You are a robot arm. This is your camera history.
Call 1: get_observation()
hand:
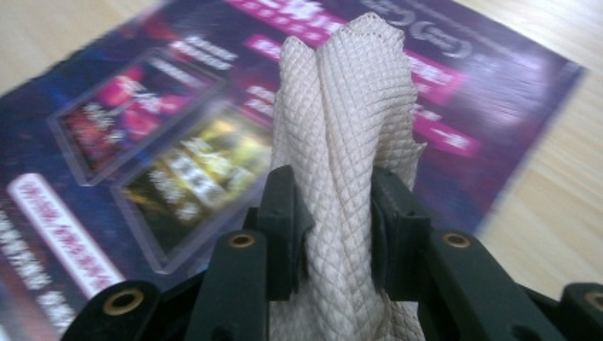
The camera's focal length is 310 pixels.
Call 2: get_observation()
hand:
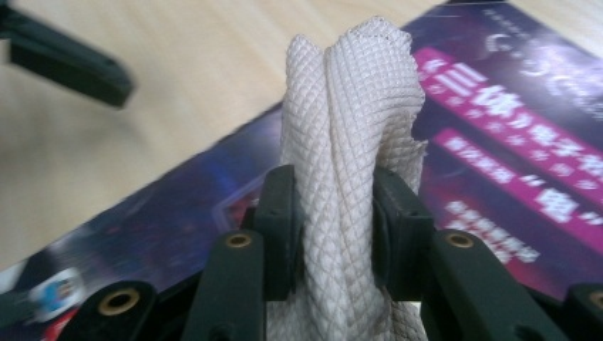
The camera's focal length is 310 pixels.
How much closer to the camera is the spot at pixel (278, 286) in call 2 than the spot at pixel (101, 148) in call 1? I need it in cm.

5.9 centimetres

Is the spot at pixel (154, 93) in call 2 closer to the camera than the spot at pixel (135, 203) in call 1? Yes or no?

no

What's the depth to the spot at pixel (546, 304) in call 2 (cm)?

approximately 5.8 centimetres

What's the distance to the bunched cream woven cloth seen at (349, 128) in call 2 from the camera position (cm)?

approximately 8.1 centimetres

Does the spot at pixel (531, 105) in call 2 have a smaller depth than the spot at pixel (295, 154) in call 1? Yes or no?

no

